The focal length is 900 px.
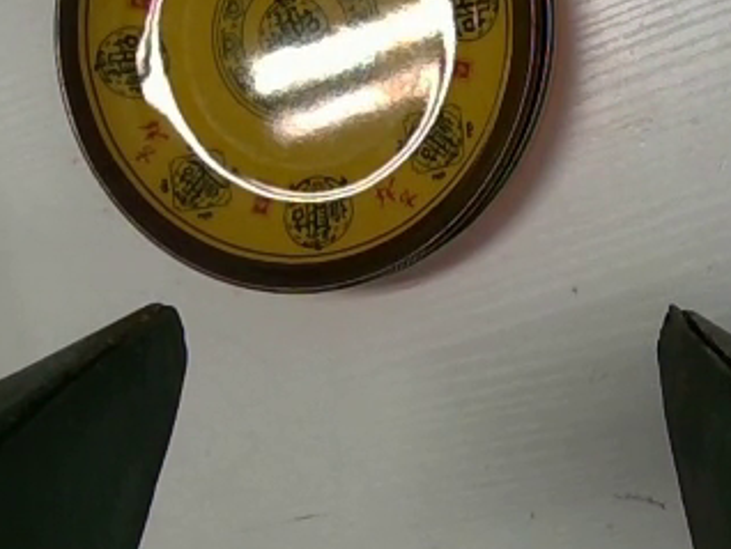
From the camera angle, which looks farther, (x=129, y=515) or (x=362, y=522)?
(x=362, y=522)

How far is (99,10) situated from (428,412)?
6.49 inches

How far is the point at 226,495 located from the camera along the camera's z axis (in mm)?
328

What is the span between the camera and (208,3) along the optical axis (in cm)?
28.3

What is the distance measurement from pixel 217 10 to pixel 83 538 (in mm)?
202

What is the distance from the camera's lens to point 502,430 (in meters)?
0.28

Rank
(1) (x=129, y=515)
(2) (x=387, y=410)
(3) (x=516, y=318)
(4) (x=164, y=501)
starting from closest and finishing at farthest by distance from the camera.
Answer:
1. (1) (x=129, y=515)
2. (3) (x=516, y=318)
3. (2) (x=387, y=410)
4. (4) (x=164, y=501)

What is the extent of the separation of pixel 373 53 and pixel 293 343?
101mm

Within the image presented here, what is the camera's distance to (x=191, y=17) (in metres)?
0.28

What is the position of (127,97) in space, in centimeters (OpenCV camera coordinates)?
(-7.5, -5.7, 29.3)

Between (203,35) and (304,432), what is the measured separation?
0.442 ft

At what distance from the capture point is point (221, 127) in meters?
0.29

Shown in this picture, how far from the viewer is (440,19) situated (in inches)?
10.14

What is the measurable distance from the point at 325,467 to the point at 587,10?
172 millimetres

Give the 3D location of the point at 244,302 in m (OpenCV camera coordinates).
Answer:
(-0.040, 0.009, 0.313)

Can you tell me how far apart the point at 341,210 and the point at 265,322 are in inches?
2.24

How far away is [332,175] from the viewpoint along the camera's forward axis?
277 millimetres

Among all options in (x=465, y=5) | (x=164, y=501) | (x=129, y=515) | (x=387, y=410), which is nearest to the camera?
(x=129, y=515)

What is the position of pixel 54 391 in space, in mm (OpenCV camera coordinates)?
(-36, 13, 108)

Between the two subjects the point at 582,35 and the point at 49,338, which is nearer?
the point at 582,35

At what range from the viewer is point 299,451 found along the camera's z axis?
314 mm

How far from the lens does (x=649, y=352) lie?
26.3 centimetres

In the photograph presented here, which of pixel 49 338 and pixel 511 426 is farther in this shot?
pixel 49 338
